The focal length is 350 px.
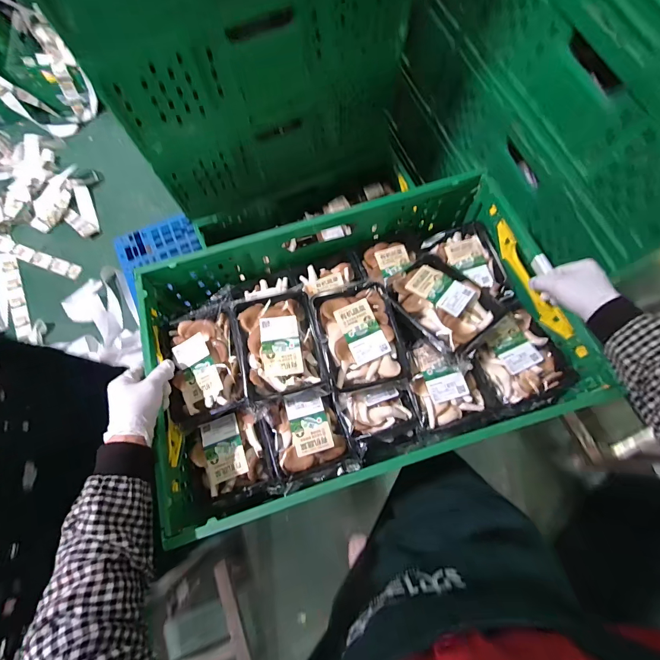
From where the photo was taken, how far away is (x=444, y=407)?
1.726 ft

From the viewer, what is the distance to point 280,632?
3.607 ft

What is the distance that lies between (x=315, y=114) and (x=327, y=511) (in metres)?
1.24

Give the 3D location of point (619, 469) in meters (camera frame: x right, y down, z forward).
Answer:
(0.890, 0.429, 1.065)

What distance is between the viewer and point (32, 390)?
703mm

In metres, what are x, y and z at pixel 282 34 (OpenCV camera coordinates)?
(-0.087, -0.538, 0.632)

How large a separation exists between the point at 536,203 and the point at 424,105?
0.46 meters

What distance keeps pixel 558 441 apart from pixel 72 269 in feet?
6.73

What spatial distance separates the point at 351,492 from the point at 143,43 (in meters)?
1.31

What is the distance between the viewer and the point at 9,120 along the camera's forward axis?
1.66m

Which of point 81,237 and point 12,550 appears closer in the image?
point 12,550

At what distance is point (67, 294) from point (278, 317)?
4.717 feet

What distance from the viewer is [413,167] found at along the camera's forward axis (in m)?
1.11

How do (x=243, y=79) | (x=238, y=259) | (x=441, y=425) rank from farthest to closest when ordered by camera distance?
(x=243, y=79) → (x=238, y=259) → (x=441, y=425)

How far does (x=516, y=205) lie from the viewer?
0.80 m

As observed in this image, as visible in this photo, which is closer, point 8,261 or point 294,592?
point 294,592

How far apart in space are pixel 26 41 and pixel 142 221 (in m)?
0.96

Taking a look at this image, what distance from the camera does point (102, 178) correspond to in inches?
63.89

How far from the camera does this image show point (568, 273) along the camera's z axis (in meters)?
0.47

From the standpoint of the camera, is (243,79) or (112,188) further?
(112,188)

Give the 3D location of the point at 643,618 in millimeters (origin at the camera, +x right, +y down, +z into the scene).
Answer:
(879, 808, 972)

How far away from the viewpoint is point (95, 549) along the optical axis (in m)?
0.33

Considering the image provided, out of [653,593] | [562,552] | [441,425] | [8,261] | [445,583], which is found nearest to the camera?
[445,583]
